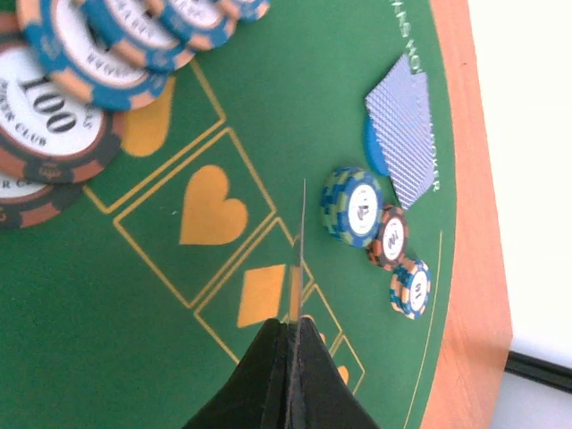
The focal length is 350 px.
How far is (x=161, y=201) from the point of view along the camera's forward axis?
0.117 m

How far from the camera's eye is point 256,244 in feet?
0.490

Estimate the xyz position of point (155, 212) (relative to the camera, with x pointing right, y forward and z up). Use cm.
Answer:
(-4.3, 11.5, 0.1)

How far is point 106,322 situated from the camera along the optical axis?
106 millimetres

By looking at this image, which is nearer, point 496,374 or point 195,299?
point 195,299

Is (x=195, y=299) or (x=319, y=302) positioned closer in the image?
(x=195, y=299)

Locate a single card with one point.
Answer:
(300, 240)

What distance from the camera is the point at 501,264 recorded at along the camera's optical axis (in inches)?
19.29

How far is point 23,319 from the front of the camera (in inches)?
3.58

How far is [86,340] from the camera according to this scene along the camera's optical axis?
0.102 meters

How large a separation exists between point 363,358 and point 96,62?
0.211 metres

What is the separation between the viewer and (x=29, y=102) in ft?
0.266

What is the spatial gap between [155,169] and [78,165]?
27mm

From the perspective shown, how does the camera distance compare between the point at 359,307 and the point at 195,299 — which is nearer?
the point at 195,299

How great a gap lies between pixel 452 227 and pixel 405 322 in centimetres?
11.3

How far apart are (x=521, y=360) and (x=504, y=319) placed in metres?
0.141

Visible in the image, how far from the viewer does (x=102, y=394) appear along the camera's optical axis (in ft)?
0.350

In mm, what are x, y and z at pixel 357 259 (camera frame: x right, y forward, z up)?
(43, 210, -27)
